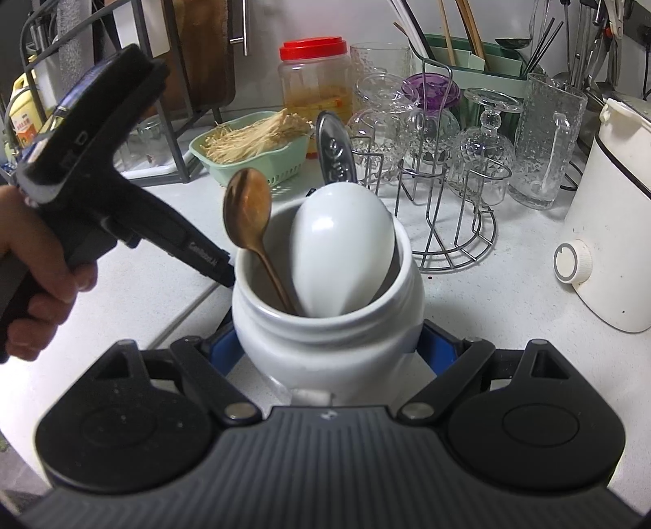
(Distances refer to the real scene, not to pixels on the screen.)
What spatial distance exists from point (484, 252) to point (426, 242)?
5.9 cm

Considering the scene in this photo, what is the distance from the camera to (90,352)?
8.16 inches

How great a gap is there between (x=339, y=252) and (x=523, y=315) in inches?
7.93

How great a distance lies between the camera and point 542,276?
237mm

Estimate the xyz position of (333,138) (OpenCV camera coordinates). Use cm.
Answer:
(0.1, -4.6, 11.5)

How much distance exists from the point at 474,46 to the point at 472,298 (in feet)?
1.02

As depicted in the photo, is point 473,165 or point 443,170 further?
point 443,170

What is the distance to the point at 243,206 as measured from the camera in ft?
0.32

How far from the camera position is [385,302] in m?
0.09

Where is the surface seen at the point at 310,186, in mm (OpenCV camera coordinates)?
(-23, -79, 358)

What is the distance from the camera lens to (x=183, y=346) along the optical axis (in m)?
0.08

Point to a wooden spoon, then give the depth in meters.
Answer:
(248, 212), 0.099 meters

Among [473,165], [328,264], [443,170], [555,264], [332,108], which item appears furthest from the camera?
[332,108]

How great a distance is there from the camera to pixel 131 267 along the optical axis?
283mm

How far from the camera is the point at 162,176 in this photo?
15.37 inches

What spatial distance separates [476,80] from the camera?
0.923 ft

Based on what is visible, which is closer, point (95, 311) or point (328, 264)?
point (328, 264)

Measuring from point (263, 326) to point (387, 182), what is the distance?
277mm
